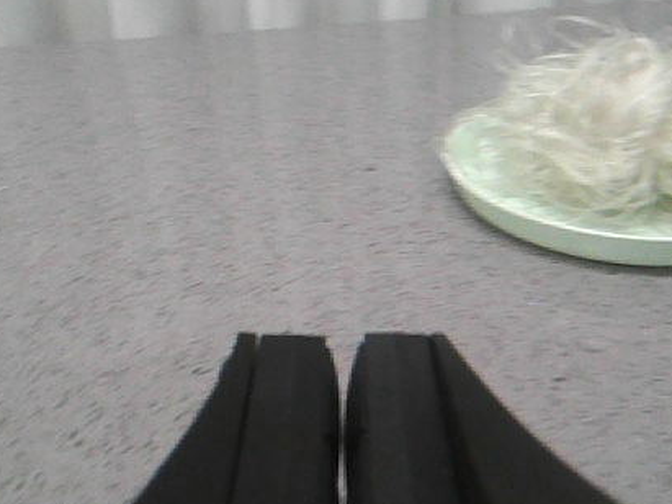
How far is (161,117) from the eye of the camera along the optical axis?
0.561m

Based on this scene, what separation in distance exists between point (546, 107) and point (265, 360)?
325mm

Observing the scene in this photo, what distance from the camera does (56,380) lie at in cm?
31.1

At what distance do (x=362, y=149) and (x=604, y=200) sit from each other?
0.555 ft

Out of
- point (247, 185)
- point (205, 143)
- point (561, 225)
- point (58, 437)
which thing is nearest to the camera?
point (58, 437)

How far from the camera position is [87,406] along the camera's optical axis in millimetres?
297

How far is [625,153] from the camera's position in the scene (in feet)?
1.192

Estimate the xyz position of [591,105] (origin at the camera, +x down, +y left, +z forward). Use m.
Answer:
(-0.070, -0.122, 0.379)

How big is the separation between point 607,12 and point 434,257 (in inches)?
19.62

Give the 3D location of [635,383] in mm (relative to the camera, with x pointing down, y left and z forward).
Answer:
(48, -109, 295)

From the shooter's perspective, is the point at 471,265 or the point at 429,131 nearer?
the point at 471,265

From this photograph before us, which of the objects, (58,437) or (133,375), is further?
(133,375)

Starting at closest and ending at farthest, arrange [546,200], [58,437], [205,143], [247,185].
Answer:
1. [58,437]
2. [546,200]
3. [247,185]
4. [205,143]

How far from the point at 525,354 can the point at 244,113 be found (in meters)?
0.315

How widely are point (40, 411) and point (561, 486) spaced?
25.5 cm

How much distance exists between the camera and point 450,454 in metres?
0.091

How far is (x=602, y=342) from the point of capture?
1.039 feet

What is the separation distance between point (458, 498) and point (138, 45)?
711 millimetres

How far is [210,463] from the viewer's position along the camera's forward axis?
0.084 metres

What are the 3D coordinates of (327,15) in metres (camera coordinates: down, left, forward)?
(-0.233, 0.008, 0.778)

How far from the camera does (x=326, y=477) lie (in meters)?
0.086

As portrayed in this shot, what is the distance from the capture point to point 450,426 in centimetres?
9.4

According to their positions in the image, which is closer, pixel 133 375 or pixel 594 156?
pixel 133 375
